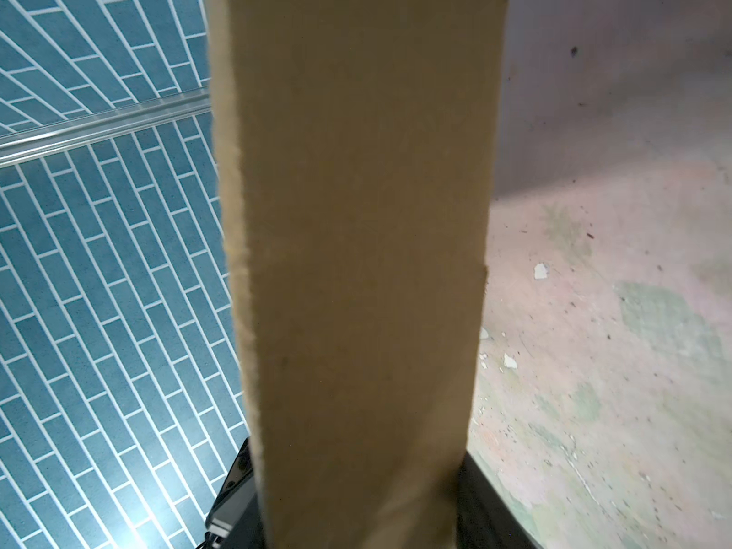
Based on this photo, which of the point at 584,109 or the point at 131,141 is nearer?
the point at 584,109

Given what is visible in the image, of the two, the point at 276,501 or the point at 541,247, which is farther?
the point at 541,247

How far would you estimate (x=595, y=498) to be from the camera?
21.8 cm

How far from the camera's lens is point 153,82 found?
1.995 ft

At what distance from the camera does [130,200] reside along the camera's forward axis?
26.10 inches

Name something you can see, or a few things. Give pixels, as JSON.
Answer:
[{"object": "cardboard", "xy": [361, 266]}]

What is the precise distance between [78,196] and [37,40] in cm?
28.0

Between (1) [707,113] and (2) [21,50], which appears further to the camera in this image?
(2) [21,50]

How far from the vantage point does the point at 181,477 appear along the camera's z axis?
0.699 metres

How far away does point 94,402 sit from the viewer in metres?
0.647

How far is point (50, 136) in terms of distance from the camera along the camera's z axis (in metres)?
0.612

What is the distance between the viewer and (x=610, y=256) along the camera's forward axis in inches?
5.91

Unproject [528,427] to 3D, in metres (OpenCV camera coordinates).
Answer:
(0.143, 0.126, 0.265)

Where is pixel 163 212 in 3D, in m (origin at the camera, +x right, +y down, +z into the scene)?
(-0.437, -0.122, 0.681)

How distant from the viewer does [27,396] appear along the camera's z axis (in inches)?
24.22

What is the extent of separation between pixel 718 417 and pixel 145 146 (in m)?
0.878

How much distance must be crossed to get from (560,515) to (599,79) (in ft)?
1.057
